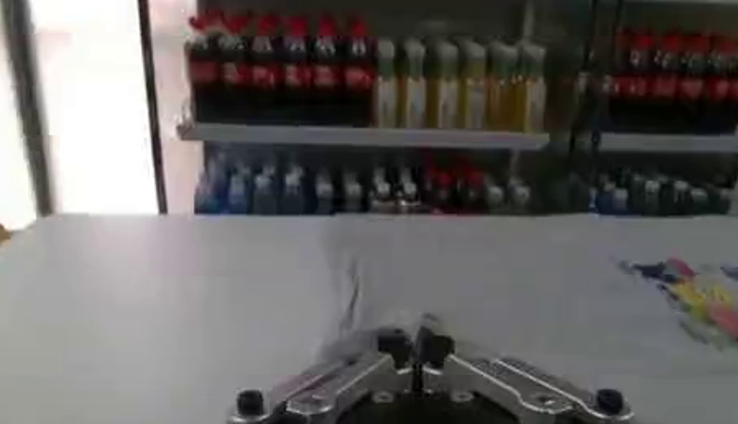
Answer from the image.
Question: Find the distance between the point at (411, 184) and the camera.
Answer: ~1.379 m

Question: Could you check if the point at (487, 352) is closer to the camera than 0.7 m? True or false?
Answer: true

